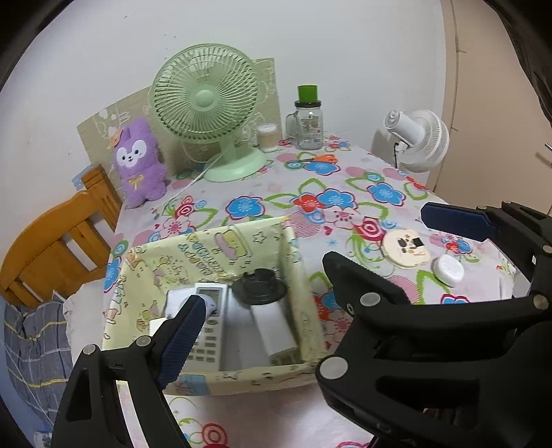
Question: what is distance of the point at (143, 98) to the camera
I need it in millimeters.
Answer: 374 mm

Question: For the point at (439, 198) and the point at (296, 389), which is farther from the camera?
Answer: the point at (439, 198)

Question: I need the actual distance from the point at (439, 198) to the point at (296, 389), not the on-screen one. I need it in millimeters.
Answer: 458 mm

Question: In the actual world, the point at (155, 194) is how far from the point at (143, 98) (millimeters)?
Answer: 272 mm

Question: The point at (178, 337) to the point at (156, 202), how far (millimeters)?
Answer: 489 mm

